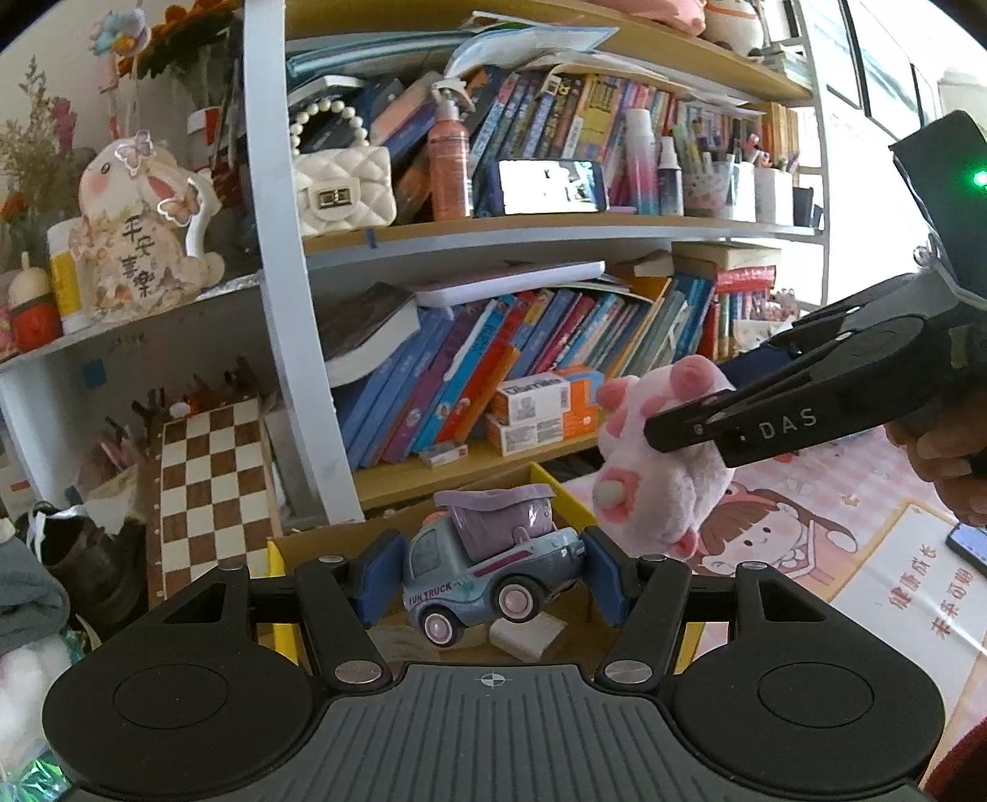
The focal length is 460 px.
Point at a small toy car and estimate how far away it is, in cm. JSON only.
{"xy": [491, 558], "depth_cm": 12.2}
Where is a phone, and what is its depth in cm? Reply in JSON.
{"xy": [522, 185], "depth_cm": 50.3}
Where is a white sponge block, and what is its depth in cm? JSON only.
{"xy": [529, 641], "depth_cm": 33.2}
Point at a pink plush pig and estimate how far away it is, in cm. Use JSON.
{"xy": [652, 500], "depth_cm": 20.9}
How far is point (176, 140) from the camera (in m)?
0.391
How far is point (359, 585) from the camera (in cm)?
10.0
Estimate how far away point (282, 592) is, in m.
0.087
